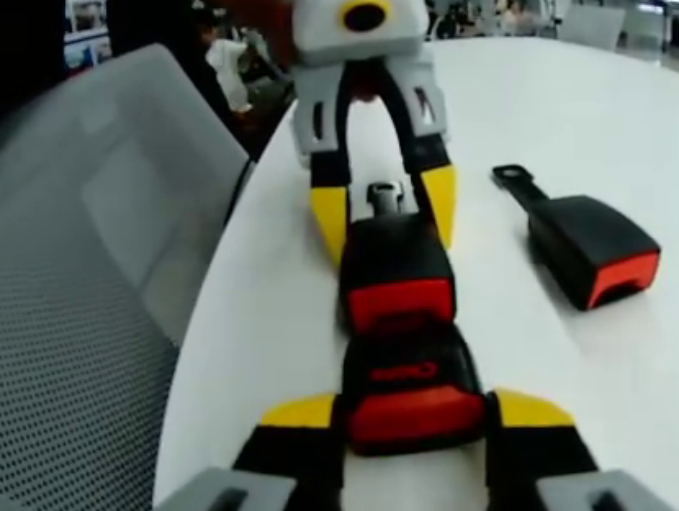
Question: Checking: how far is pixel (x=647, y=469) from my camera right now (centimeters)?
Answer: The camera is 6.9 cm from pixel (x=647, y=469).

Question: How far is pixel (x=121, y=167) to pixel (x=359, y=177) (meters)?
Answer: Roughly 0.220 m.

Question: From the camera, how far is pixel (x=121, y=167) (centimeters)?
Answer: Maybe 25.9 cm.

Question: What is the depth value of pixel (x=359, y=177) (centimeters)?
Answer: Close to 29.8 cm.

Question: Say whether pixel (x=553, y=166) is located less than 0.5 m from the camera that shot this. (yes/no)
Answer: Yes

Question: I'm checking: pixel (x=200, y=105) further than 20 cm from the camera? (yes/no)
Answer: Yes

